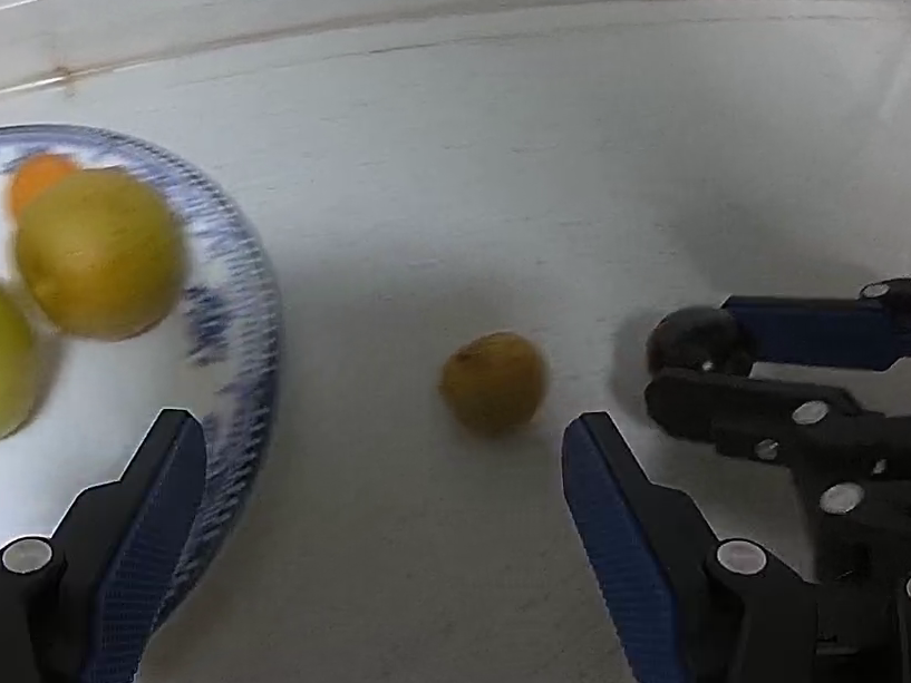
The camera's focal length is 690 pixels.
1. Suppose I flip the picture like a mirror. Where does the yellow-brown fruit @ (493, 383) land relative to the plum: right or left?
right
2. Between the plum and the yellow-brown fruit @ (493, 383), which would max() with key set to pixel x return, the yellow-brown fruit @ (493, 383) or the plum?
the plum
